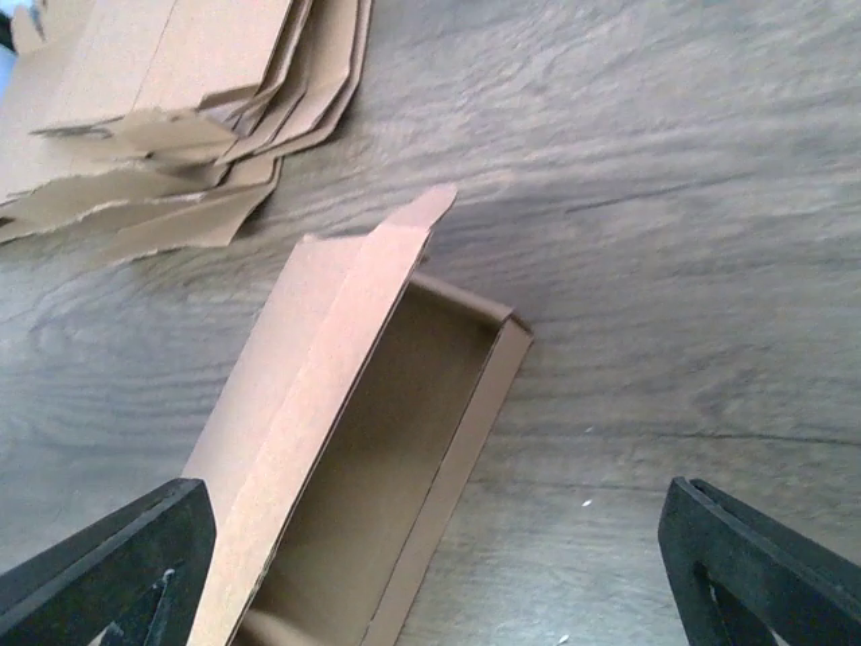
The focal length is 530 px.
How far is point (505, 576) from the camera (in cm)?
20.9
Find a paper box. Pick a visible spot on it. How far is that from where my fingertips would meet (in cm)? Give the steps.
Where the fingertips would meet: at (436, 512), depth ≈ 9.5 cm
Paper box: at (386, 436), depth ≈ 24.5 cm
Forward = object depth - fingertip depth = 24.5 - 9.5 = 15.0 cm
Right of the fingertips ≈ -2.1 cm
Down from the fingertips ≈ 1.9 cm
Straight-line distance = sqrt(forward^2 + right^2 + down^2) = sqrt(15.0^2 + (-2.1)^2 + 1.9^2) = 15.3 cm
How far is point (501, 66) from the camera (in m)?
0.292
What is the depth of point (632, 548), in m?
0.190
